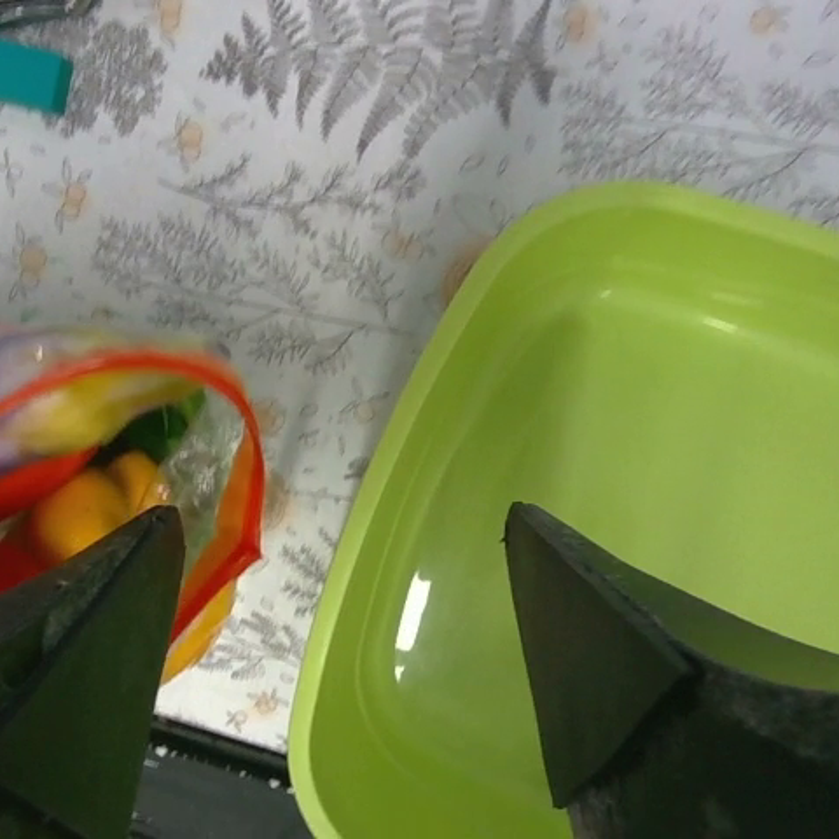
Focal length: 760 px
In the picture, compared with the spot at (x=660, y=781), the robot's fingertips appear higher.
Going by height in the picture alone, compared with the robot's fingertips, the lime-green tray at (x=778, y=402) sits higher.
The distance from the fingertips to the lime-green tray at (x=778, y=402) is 10.2 inches.
